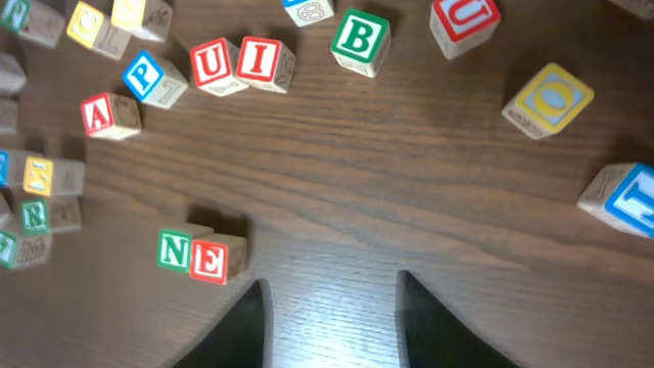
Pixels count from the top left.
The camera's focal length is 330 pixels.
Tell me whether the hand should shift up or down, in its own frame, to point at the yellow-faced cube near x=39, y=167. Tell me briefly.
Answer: It's down in the gripper's frame.
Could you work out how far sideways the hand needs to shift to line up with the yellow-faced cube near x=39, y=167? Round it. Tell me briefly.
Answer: Maybe 25 cm left.
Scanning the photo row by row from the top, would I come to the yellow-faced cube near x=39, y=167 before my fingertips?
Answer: Yes.
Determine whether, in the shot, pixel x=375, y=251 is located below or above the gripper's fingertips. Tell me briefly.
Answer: In the shot, pixel x=375, y=251 is above the gripper's fingertips.
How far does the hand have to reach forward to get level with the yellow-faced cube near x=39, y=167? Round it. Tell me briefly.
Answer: 19 cm or so.
